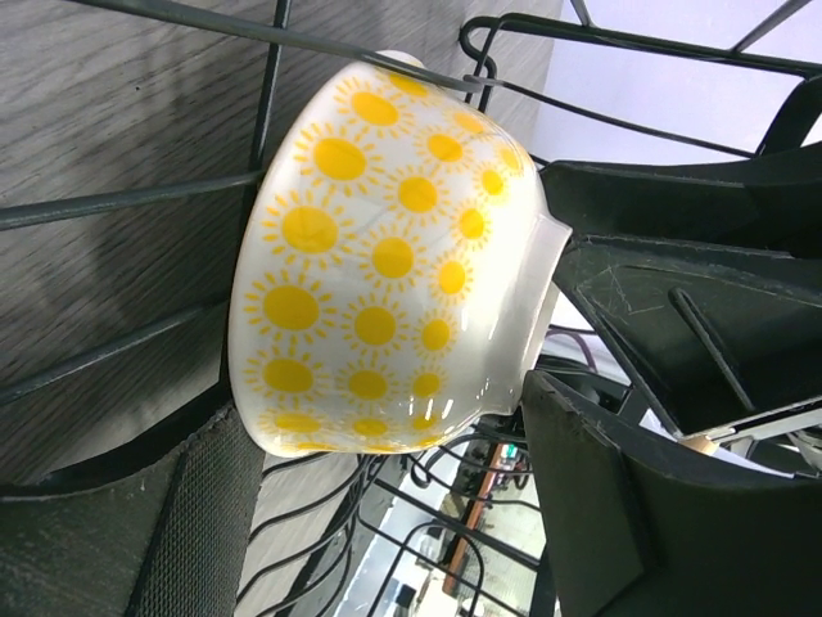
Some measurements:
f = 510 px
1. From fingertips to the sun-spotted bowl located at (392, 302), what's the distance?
5 centimeters
